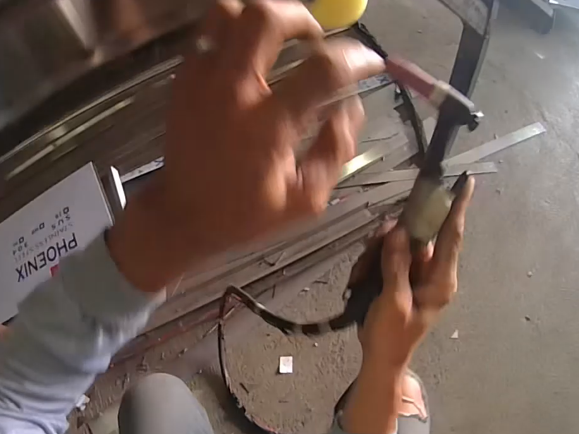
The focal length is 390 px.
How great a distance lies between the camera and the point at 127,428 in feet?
1.68

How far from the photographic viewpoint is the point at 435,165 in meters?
0.31

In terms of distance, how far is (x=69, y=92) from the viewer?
25.2 cm

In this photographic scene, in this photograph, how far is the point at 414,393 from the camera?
536 millimetres

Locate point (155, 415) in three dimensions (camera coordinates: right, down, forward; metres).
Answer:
(-0.193, 0.305, 0.514)

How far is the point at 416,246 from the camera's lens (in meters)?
0.32

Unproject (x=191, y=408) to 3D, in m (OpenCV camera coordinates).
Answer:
(-0.145, 0.308, 0.556)

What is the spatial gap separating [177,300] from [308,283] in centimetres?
33.1

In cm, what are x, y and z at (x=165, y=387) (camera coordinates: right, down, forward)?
(-18.9, 27.4, 55.8)

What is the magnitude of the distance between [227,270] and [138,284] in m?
0.76

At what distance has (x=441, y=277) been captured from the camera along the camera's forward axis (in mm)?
309

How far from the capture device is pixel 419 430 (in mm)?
503

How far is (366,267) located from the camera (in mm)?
352

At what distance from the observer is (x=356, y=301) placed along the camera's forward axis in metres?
0.36

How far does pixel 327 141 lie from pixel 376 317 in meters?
0.16
